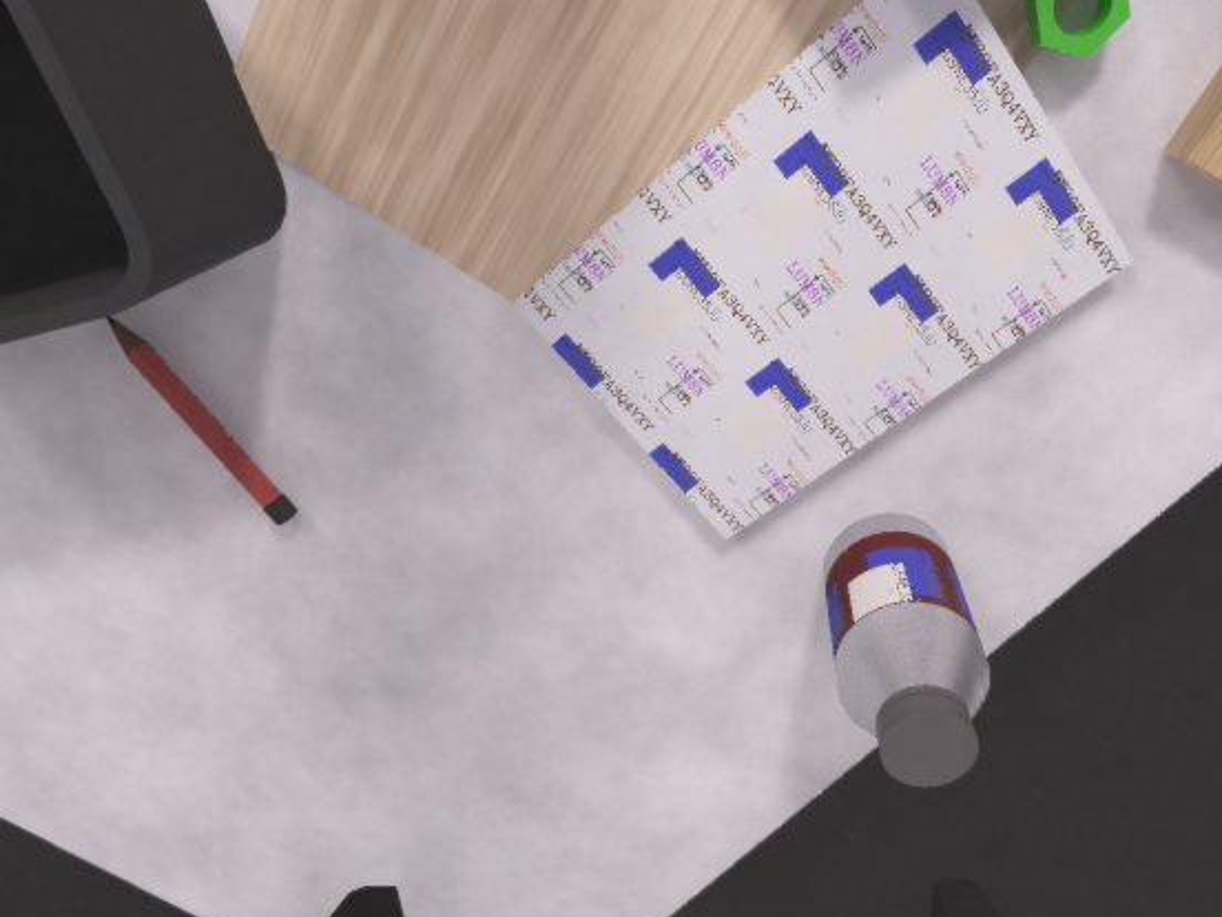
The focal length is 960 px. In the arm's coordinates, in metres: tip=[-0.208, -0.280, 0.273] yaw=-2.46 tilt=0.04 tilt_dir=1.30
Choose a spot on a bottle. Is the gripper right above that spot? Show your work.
Bottle: pixel (906, 647)
Going straight down, the gripper lands at: (720, 351)
Offset right in the picture ≈ 0.060 m
Offset up in the picture ≈ -0.076 m
Picture right, in the arm's axes = (cos(yaw), sin(yaw)) = (cos(-2.46), sin(-2.46)) = (-0.777, -0.630)
Picture up, in the arm's axes = (-sin(yaw), cos(yaw)) = (0.630, -0.777)
Move = offset right × picture right + offset up × picture up = 0.060 × (-0.777, -0.630) + (-0.076) × (0.630, -0.777) = (-0.095, 0.021) m
New position = tip + move = (-0.208, -0.280) + (-0.095, 0.021) = (-0.303, -0.259) m
Distance to move = √((-0.095)² + 0.021²) = 0.097 m
Lined up (within 0.02 m)? 0.097 ≥ 0.02, so no
